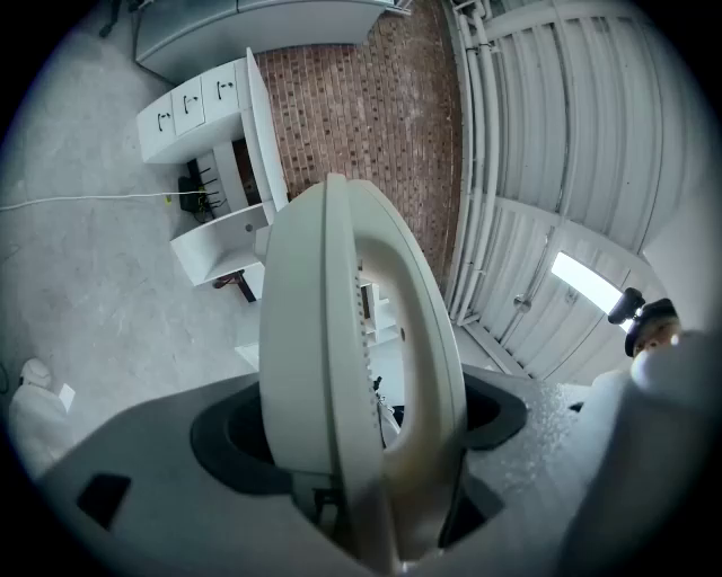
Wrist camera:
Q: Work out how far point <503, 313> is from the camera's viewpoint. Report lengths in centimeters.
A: approximately 187.7 cm
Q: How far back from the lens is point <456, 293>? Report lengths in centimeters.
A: approximately 220.3 cm
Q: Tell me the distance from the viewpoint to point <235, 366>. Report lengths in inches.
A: approximately 41.0 in
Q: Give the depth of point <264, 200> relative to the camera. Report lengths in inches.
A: approximately 29.6 in
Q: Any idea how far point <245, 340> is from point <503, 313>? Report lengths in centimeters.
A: approximately 289.8 cm
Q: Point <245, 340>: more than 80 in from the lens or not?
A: no
